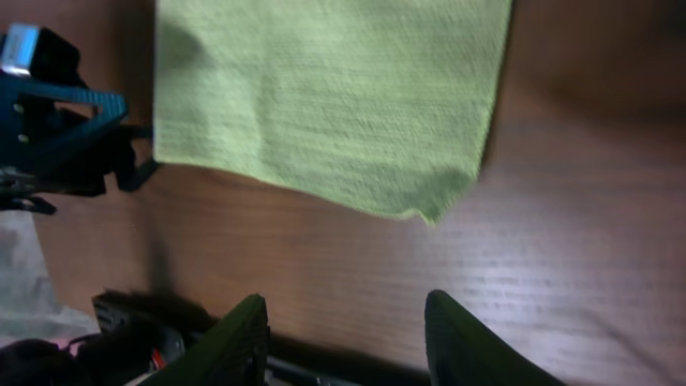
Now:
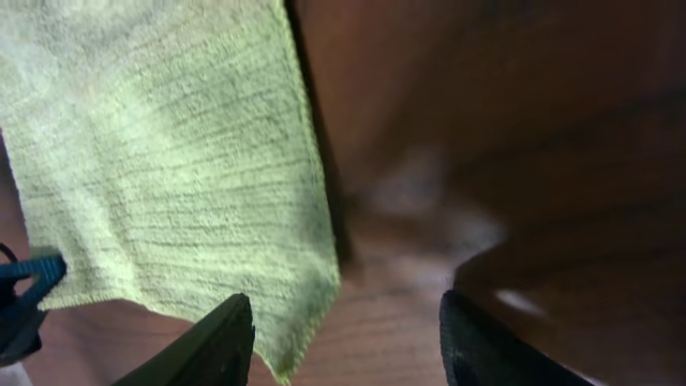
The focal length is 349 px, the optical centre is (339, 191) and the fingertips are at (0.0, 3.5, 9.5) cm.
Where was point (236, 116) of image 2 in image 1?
[437, 46]
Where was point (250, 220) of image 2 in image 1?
[408, 123]
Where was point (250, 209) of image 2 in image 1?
[413, 115]
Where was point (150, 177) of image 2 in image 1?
[318, 73]
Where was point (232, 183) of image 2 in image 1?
[404, 94]
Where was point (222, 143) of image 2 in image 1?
[416, 63]
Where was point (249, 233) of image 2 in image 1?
[403, 131]
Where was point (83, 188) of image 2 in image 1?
[230, 68]
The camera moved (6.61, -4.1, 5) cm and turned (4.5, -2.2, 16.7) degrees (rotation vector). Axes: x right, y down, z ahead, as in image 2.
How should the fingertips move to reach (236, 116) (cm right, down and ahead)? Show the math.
Same point in image 1: (437, 46)
Lens distortion: small
Without the rotation = (437, 46) rotated by (-4.5, 2.2, -16.7) degrees = (407, 53)
Shift in x = 407 − 236 = 171 px
Pixels from centre = 407 − 339 = 68 px
Depth = (focal length × move right − pixels from centre × move ahead) / shift = (349 × 6.61 − 68 × 5) / 171 = (2306.89 − 340) / 171 = 1966.89 / 171 = 11.5 cm
Right of the camera = (x − centre x) × depth / focal length = (236 − 339) × 11.5 / 349 = -3.4 cm
Down from the camera = (y − centre y) × depth / focal length = (116 − 191) × 11.5 / 349 = -2.5 cm
Offset = (right, down, depth) − fingertips = (-3.4, -2.5, 11.5) − (0.0, 3.5, 9.5) = (-3.4, -6.0, 2.0) cm
Between the fingers? no
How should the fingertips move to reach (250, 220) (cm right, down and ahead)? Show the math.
Same point in image 1: (408, 123)
Lens distortion: small
Without the rotation = (408, 123) rotated by (-4.5, 2.2, -16.7) degrees = (402, 132)
Shift in x = 402 − 250 = 152 px
Pixels from centre = 402 − 339 = 63 px
Depth = (focal length × move right − pixels from centre × move ahead) / shift = (349 × 6.61 − 63 × 5) / 152 = (2306.89 − 315) / 152 = 1991.89 / 152 = 13.1 cm
Right of the camera = (x − centre x) × depth / focal length = (250 − 339) × 13.1 / 349 = -3.3 cm
Down from the camera = (y − centre y) × depth / focal length = (220 − 191) × 13.1 / 349 = 1.1 cm
Offset = (right, down, depth) − fingertips = (-3.3, 1.1, 13.1) − (0.0, 3.5, 9.5) = (-3.3, -2.4, 3.6) cm
Between the fingers? no
